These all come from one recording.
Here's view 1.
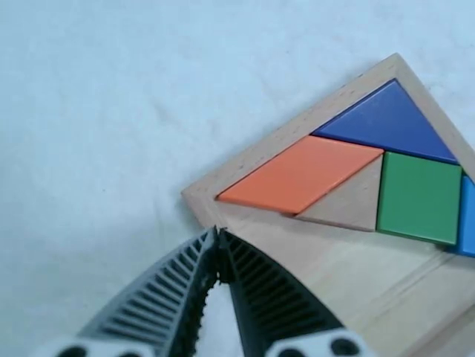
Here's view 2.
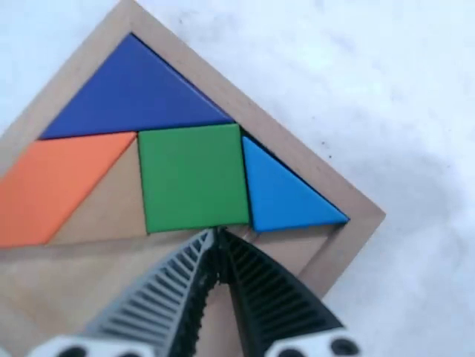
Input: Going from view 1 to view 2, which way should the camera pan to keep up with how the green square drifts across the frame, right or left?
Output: left
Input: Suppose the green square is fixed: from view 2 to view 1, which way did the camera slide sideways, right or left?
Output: left
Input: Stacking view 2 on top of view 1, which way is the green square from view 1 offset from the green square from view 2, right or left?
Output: right
